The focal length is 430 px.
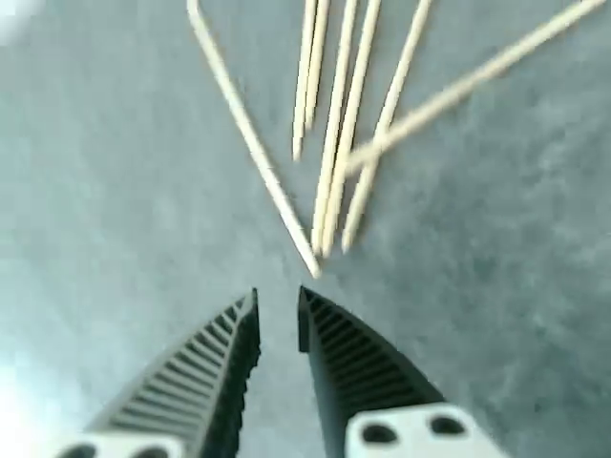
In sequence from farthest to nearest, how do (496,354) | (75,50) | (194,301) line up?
(75,50), (194,301), (496,354)

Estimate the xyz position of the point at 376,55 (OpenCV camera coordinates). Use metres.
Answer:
(0.039, -0.080, 0.210)

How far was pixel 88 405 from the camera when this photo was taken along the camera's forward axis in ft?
0.75

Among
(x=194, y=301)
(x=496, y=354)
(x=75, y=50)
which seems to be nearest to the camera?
(x=496, y=354)

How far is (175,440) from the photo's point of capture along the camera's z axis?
0.07 meters

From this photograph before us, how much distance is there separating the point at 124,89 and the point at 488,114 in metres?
0.20

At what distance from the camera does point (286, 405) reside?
0.19 m

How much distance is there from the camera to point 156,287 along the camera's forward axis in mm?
226

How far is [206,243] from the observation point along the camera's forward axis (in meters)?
0.22

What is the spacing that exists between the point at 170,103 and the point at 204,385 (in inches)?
7.66

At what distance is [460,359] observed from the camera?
0.567ft

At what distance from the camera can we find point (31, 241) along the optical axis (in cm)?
26.6

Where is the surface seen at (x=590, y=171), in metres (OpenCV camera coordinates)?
(0.116, -0.020, 0.171)

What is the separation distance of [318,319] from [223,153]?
0.456 feet

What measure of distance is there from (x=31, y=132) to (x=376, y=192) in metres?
0.23

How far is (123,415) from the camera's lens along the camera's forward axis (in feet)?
0.26

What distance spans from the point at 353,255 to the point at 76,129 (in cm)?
19.4

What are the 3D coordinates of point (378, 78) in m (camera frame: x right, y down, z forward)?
(0.039, -0.069, 0.207)

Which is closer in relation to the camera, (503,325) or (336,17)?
(503,325)

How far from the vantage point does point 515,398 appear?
0.17 m

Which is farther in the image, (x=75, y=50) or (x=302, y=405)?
(x=75, y=50)

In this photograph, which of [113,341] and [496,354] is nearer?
[496,354]

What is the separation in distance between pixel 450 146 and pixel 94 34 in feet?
0.74
